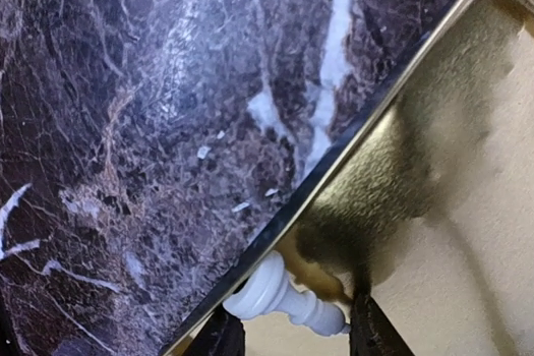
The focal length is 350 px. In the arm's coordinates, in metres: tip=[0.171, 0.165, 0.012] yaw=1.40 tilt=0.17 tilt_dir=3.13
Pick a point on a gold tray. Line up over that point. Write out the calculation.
Gold tray: at (471, 199)
Spot straight below the gripper: (297, 314)
Error right in the image: about 0.046 m
Error up in the image: about 0.036 m
Image right, in the arm's axes = (cos(yaw), sin(yaw)) = (cos(1.40), sin(1.40)) = (0.170, 0.985)
Image up, in the arm's axes = (-sin(yaw), cos(yaw)) = (-0.985, 0.170)
Move = error right * image right + error up * image up = 0.046 * (0.170, 0.985) + 0.036 * (-0.985, 0.170) = (-0.028, 0.051) m
Goal = tip + move = (0.171, 0.165) + (-0.028, 0.051) = (0.143, 0.216) m
Distance to move = sqrt((-0.028)^2 + 0.051^2) = 0.058 m
Already lined up (within 0.02 m)? 0.058 >= 0.02, so no
